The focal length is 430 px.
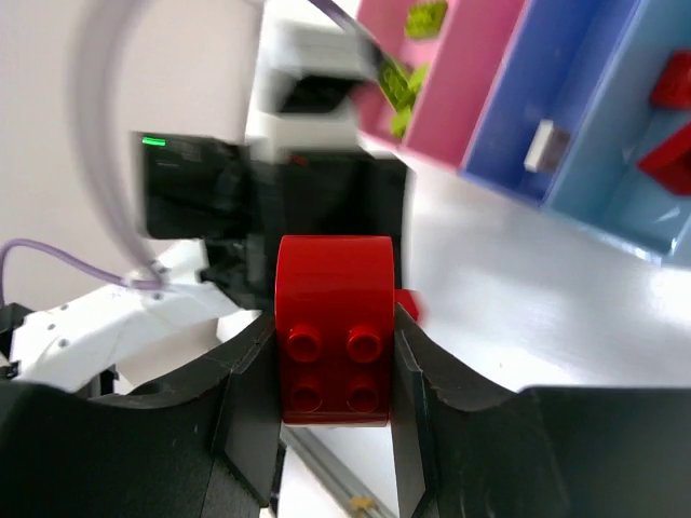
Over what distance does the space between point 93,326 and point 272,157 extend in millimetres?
229

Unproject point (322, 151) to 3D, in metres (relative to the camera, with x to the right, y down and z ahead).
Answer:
(-0.017, -0.054, 0.220)

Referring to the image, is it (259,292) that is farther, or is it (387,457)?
(387,457)

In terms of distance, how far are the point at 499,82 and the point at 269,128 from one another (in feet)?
0.580

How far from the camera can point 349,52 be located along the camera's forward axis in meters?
0.186

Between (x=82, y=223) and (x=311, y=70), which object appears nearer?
(x=311, y=70)

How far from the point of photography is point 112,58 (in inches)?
29.27

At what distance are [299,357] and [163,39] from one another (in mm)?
871

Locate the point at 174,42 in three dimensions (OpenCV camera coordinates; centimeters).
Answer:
(-34.3, -40.5, 79.5)

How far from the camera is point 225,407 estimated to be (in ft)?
0.239

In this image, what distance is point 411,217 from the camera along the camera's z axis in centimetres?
45.6

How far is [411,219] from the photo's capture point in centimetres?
45.6

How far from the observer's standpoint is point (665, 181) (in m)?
0.248

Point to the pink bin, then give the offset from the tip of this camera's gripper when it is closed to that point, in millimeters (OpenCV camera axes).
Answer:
[476,64], offset (112, -187, 219)

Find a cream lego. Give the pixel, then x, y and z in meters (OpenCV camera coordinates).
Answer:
(543, 145), at (0.128, -0.075, 0.285)

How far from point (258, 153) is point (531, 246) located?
0.235 meters

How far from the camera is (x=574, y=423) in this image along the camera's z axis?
32mm

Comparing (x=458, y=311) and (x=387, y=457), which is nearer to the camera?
(x=458, y=311)

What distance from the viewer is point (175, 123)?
82.0 centimetres
